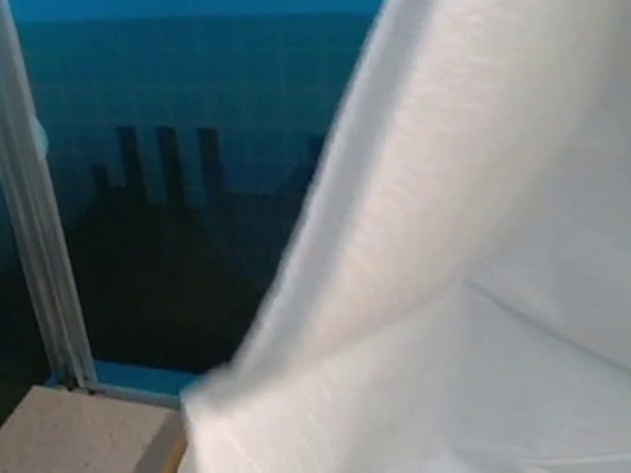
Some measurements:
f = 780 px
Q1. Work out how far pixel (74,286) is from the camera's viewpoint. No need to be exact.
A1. approx. 34 inches

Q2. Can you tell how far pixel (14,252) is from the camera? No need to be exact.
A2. approx. 32 inches

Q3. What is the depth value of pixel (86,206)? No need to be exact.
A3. approx. 32 inches

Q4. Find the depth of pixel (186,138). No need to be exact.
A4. approx. 29 inches

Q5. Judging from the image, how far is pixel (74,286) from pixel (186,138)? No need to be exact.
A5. approx. 10 inches

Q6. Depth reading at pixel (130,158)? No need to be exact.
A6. approx. 30 inches

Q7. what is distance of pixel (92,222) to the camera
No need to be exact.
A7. approx. 32 inches

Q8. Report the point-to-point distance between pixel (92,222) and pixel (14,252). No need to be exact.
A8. approx. 4 inches

